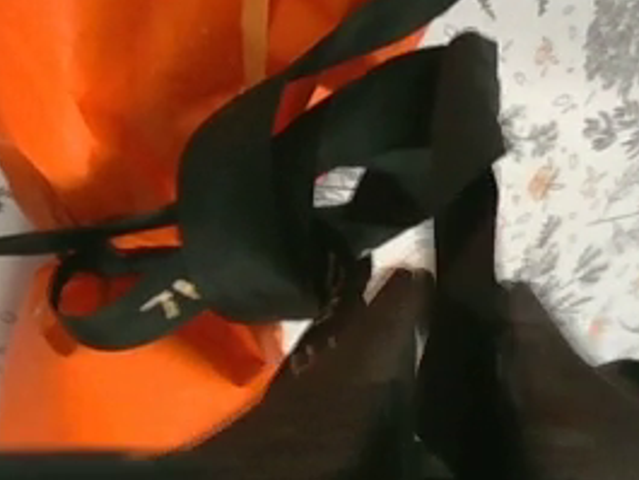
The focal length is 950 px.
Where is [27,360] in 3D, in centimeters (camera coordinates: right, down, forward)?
(-7.2, 3.0, 25.2)

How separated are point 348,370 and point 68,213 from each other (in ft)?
0.458

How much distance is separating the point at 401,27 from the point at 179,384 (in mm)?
105

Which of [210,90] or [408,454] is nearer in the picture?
[408,454]

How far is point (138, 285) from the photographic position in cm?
22.8

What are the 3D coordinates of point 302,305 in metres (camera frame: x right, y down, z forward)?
(-0.003, 0.014, 0.206)

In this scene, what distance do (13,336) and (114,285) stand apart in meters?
0.044

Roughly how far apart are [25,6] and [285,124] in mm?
59

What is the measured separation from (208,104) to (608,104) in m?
0.254

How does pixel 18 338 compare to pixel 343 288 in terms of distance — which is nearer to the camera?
pixel 343 288

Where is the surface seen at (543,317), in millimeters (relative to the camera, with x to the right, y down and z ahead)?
(29, 10, 119)

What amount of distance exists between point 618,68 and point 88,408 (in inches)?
11.24

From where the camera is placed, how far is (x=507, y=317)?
0.394 ft

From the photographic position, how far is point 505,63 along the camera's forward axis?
0.365 m

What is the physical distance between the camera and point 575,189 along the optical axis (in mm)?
441

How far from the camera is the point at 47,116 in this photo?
20.9 centimetres

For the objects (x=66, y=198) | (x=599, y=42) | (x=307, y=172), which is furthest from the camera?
(x=599, y=42)

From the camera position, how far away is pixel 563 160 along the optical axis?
42.4 cm

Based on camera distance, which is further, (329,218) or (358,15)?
(358,15)

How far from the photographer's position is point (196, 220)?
8.33 inches

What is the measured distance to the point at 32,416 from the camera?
0.837 feet

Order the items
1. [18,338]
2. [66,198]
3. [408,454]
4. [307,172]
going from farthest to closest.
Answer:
[18,338] → [66,198] → [307,172] → [408,454]

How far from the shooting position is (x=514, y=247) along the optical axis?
0.431m
